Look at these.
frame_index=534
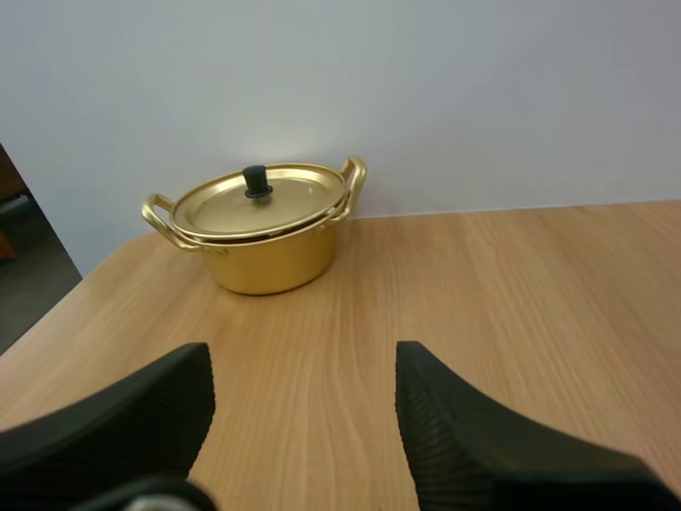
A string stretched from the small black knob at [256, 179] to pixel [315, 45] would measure 0.147 metres.
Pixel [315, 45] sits 0.406 metres from the camera.
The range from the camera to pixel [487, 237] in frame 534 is 0.434 metres.
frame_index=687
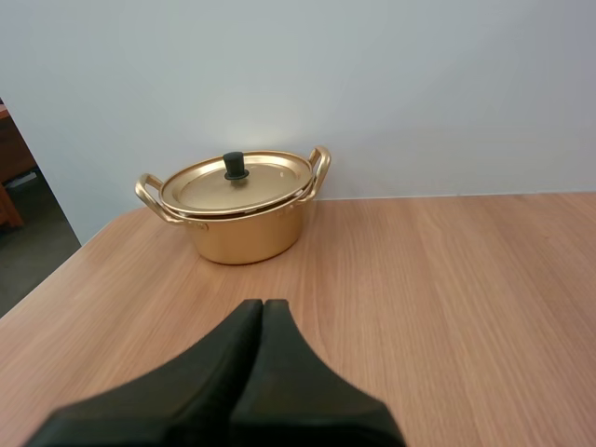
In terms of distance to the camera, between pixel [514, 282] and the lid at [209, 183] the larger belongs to the lid at [209, 183].
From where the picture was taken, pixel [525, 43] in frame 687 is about 0.382 metres away.
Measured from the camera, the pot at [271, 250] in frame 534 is 0.352 metres away.
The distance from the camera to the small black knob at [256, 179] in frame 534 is 0.388 metres.
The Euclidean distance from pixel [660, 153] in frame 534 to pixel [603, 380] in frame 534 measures 0.302 metres.
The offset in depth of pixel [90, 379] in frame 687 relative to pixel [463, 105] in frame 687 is -0.145 metres.
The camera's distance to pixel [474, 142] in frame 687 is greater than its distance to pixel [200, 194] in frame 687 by 0.061 metres.
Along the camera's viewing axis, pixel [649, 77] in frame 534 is 0.397 metres out.
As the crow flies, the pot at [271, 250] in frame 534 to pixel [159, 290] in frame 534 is 0.148 metres.
